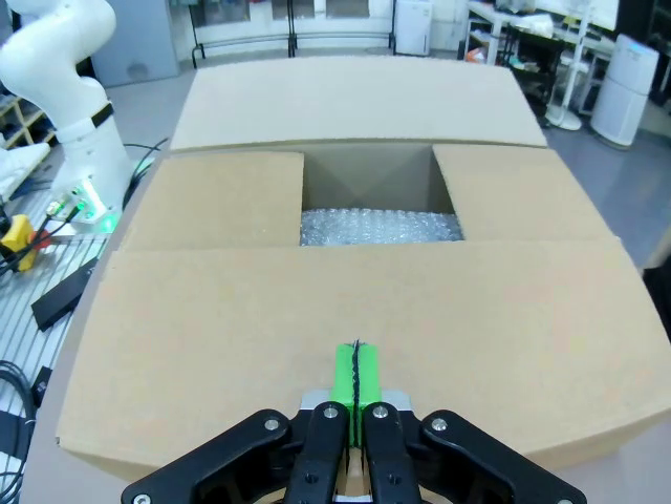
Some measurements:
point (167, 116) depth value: 253 cm.
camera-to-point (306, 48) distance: 340 cm.
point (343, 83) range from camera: 34 cm.
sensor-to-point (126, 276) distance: 20 cm.
